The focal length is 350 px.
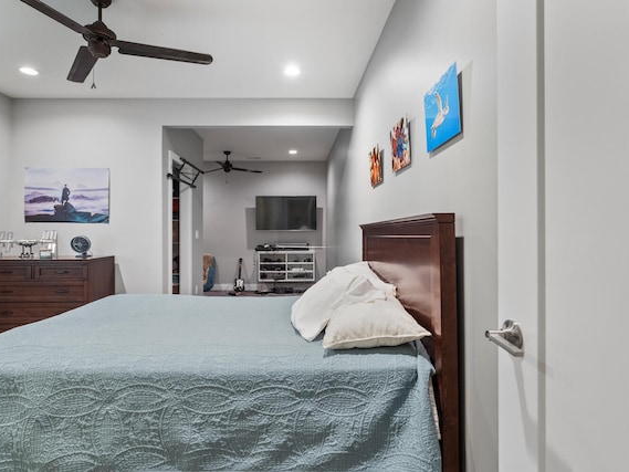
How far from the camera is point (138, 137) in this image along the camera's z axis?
12.9 ft

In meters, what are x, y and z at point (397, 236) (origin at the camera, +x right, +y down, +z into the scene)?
(0.43, 0.00, 1.85)

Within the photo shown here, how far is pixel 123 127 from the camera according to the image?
3.92 metres

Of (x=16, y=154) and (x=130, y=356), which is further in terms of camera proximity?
(x=16, y=154)

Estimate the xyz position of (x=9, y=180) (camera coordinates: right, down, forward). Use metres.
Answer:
(-3.45, -0.63, 3.86)

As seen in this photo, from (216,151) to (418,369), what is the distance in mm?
5908

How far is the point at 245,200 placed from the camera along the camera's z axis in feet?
23.8

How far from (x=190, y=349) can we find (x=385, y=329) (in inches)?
31.2

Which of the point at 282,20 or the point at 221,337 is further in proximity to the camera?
the point at 282,20

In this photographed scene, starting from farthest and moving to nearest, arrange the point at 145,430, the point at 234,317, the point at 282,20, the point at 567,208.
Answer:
the point at 282,20, the point at 234,317, the point at 145,430, the point at 567,208

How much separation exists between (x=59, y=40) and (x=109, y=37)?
3.31 feet

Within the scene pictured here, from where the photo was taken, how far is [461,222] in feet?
4.36

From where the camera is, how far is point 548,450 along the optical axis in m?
0.58

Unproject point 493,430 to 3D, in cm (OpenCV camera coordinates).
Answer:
(56, 61, 110)

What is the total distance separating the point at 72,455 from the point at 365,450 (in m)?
1.02

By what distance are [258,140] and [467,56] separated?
4633mm

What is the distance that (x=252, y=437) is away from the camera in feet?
3.98

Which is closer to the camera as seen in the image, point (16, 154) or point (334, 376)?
point (334, 376)

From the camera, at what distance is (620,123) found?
0.46 meters

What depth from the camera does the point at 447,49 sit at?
1456 millimetres

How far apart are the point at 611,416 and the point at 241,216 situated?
7.07 m

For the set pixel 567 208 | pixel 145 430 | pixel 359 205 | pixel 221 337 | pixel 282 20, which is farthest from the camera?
pixel 359 205

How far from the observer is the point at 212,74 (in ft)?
11.0
